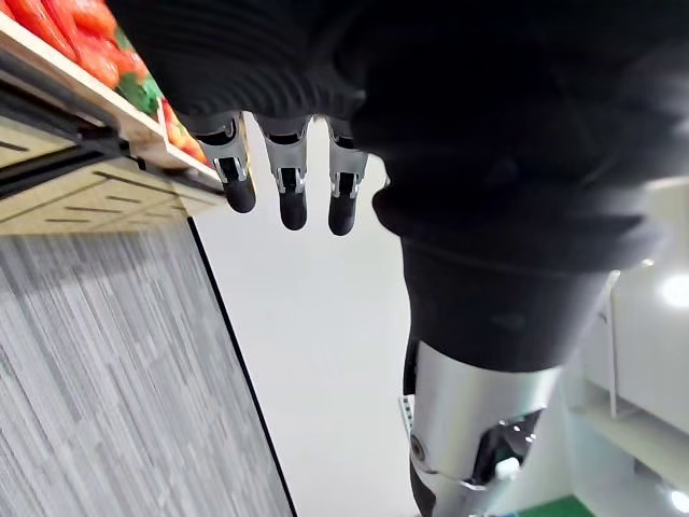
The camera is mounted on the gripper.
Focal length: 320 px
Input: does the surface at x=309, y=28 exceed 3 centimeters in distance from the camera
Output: yes
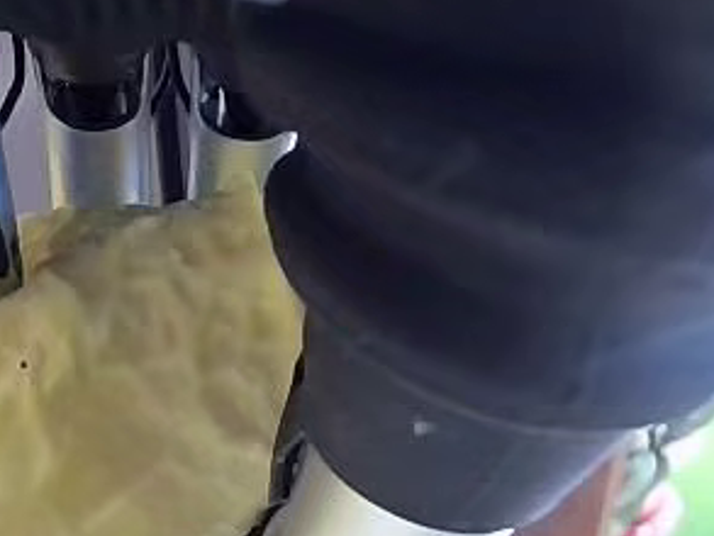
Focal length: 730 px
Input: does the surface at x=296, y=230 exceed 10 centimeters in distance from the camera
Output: no
